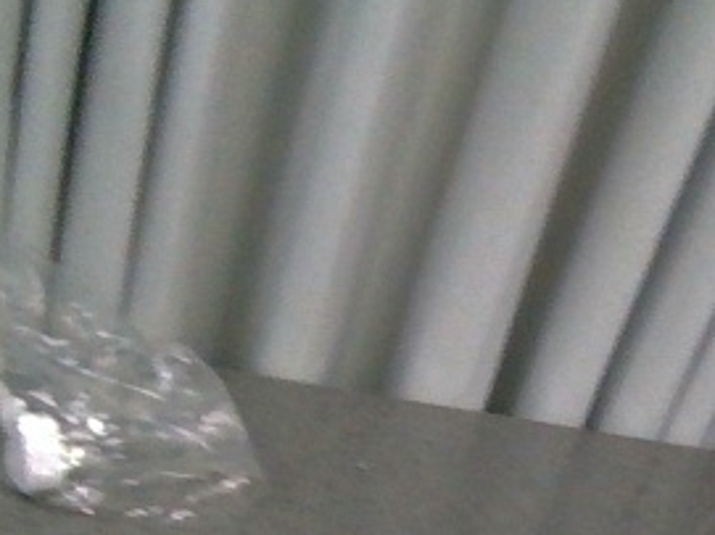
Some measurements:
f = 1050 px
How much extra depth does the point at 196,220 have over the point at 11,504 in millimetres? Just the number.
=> 129
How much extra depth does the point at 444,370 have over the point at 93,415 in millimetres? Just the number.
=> 182
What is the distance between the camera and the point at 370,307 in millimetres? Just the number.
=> 679
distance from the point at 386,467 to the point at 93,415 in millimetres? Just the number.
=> 183
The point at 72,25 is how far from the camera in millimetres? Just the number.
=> 556
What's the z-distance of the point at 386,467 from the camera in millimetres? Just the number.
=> 612
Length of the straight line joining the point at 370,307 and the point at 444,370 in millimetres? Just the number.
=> 63
